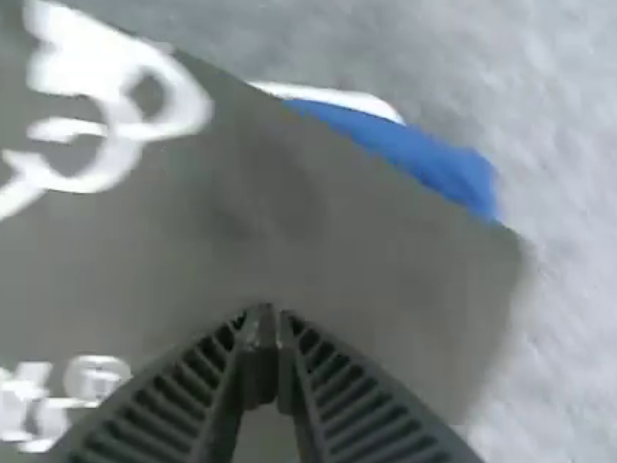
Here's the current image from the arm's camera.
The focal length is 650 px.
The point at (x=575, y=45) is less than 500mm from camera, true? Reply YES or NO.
YES
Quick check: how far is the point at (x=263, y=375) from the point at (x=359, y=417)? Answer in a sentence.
The straight-line distance between the point at (x=263, y=375) and the point at (x=359, y=417) is 27mm.
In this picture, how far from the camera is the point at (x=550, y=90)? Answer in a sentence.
By my estimate, the point at (x=550, y=90) is 231mm from the camera.
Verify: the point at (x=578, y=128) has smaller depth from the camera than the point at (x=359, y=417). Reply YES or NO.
NO
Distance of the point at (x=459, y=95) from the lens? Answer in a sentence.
The estimated depth of the point at (x=459, y=95) from the camera is 228mm.
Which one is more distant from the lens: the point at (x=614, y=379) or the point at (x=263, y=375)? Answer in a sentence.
Out of the point at (x=614, y=379) and the point at (x=263, y=375), the one further from the camera is the point at (x=614, y=379).
